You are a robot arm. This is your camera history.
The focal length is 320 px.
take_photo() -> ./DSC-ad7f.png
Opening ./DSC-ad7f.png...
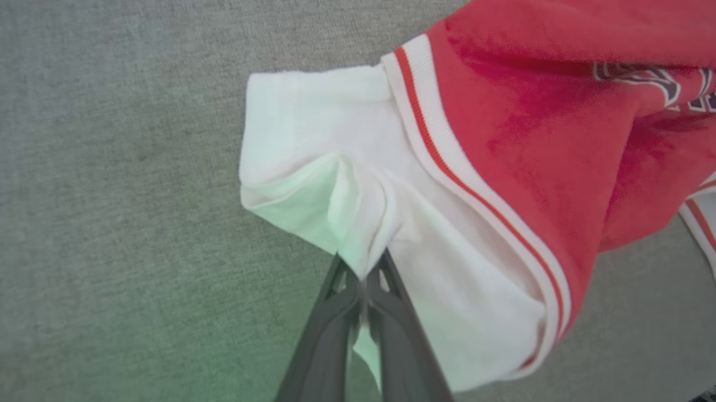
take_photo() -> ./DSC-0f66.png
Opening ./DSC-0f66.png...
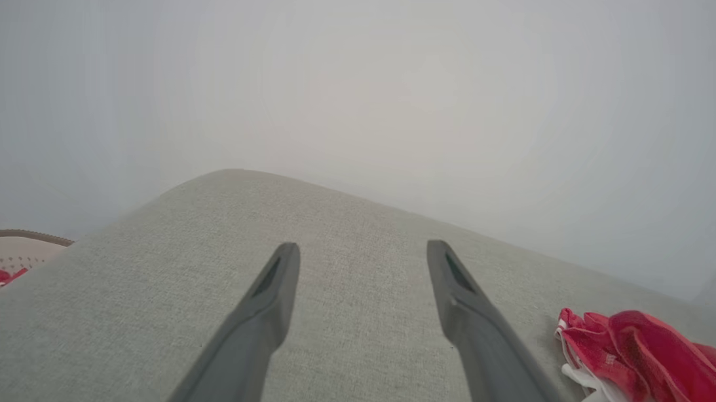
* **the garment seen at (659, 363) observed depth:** 20.0cm
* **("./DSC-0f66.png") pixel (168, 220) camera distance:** 35.1cm
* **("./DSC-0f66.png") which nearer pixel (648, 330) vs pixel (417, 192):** Pixel (648, 330)
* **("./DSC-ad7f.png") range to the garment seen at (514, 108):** 14.3cm
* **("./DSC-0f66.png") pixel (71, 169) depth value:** 69.3cm
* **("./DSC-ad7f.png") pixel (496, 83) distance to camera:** 14.4cm
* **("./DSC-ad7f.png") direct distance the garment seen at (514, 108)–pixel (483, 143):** 2.3cm
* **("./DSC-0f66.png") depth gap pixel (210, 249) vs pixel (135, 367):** 11.0cm
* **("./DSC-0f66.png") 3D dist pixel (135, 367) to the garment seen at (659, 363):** 34.1cm
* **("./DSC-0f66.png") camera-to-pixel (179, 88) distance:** 66.2cm
